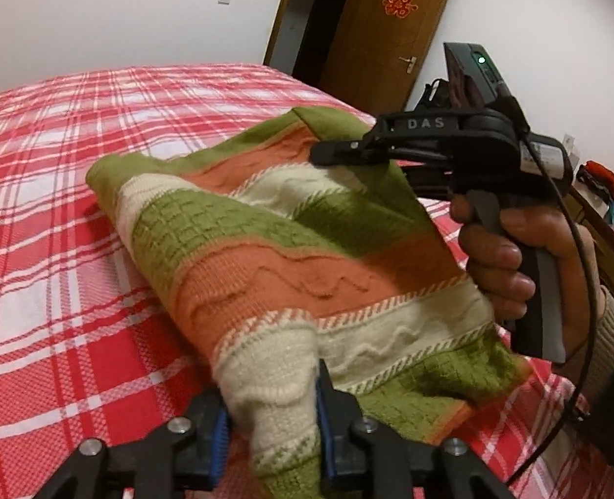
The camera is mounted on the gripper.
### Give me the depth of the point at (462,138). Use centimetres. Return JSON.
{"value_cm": 13.6}

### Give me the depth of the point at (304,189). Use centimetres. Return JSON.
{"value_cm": 18.7}

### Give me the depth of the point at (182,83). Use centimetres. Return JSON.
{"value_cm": 65.1}

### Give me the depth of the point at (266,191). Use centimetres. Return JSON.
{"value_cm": 19.7}

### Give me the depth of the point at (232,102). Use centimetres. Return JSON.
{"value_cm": 55.7}

